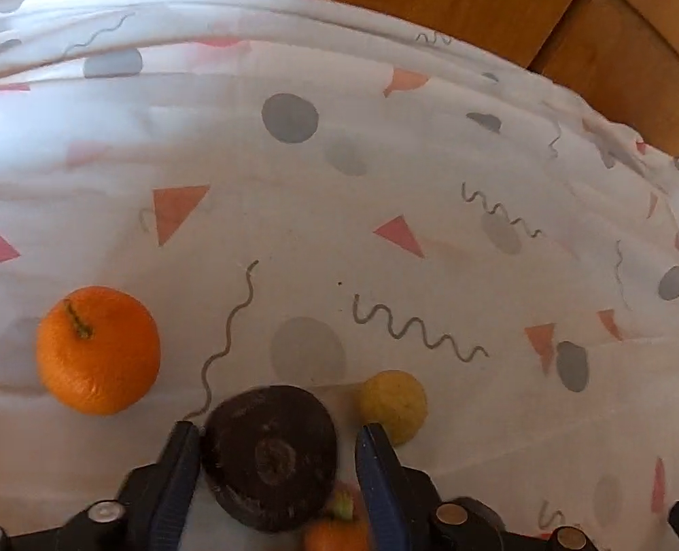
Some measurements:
measured depth of the dark round fruit at (271, 457) (centimeters):
10.8
distance camera to the orange at (96, 350) (centimeters):
9.6
the patterned cloth at (118, 175) depth (centimeters):
16.3
est. distance the dark round fruit at (271, 457) to the orange at (96, 350) (centimeters):
5.7
the surface at (155, 337) z distance from camera (centimeters):
11.3
est. distance the surface at (474, 271) to the patterned cloth at (118, 175) (centimeters):
17.8
the surface at (155, 337) → the surface at (346, 501) length (centimeters):
7.7
